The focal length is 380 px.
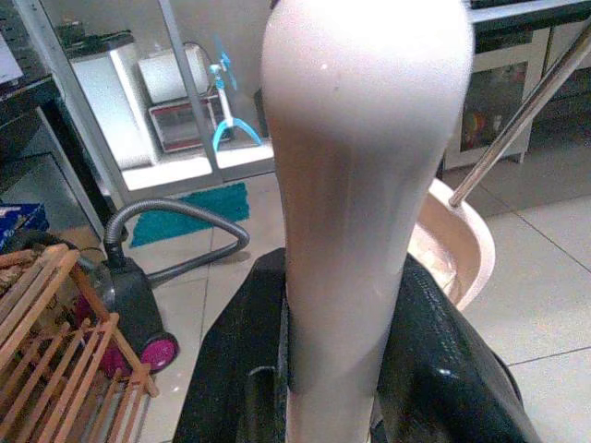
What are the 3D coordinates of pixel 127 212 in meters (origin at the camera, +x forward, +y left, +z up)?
(0.946, 0.428, 0.022)

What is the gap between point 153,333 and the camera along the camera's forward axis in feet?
3.304

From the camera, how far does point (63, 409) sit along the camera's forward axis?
683mm

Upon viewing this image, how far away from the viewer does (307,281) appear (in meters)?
0.063

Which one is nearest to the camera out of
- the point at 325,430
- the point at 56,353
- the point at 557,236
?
the point at 325,430

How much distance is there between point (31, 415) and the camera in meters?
0.684

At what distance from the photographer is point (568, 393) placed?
0.783 m

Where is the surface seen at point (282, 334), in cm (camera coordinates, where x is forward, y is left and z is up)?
(6.4, 0.3, -1.9)

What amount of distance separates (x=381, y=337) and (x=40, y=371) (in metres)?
0.913

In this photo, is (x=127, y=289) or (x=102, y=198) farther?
(x=102, y=198)

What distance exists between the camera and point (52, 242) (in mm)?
940

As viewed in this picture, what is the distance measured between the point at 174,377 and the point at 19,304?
47.7 cm

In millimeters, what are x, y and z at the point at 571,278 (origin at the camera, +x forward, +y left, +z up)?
(1003, -738, -153)

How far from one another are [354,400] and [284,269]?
3.2 centimetres

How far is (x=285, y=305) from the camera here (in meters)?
0.070

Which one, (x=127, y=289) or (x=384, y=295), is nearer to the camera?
(x=384, y=295)

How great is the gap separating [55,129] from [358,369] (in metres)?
1.512

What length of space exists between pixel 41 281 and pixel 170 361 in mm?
462

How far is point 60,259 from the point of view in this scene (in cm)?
71.8

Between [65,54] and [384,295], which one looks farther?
[65,54]

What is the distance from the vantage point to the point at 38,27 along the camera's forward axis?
1291mm

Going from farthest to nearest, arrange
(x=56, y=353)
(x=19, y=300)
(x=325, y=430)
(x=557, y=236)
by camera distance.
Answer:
(x=557, y=236) > (x=56, y=353) > (x=19, y=300) > (x=325, y=430)
